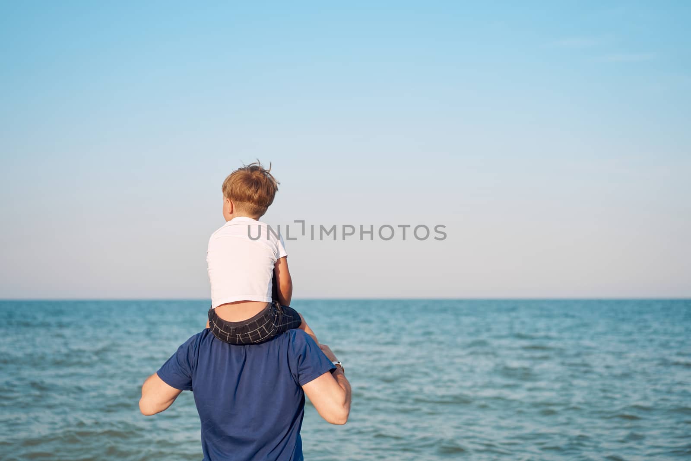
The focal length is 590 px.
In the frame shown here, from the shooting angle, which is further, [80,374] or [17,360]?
[17,360]

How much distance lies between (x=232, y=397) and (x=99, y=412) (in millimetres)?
8151

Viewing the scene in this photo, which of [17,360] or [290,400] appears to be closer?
[290,400]

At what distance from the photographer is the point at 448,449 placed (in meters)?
7.22

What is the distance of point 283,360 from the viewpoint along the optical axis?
1876 mm

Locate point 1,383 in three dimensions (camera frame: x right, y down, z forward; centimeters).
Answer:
(-658, 291, 1122)

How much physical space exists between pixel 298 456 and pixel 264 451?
13cm

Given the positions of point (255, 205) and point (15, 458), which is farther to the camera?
point (15, 458)

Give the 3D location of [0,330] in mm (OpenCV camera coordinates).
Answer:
(-15361, 4444, 26141)

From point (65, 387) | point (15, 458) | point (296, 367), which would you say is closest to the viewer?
point (296, 367)

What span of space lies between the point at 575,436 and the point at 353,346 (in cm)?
1126

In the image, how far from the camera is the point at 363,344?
19.4m

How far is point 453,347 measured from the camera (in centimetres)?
1875

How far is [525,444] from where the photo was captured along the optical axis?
24.2ft

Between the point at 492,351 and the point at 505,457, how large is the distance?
35.8 feet

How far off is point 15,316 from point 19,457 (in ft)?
130

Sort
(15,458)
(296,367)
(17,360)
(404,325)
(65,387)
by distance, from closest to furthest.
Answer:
(296,367) → (15,458) → (65,387) → (17,360) → (404,325)

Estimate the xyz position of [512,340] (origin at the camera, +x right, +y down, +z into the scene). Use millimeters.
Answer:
(6017, 3954, 21156)

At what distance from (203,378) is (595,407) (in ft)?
29.5

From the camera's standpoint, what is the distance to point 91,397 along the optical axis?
1005 cm

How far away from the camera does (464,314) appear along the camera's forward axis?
44.3 meters

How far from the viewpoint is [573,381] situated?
1184 centimetres

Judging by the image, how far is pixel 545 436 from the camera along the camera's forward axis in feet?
25.4
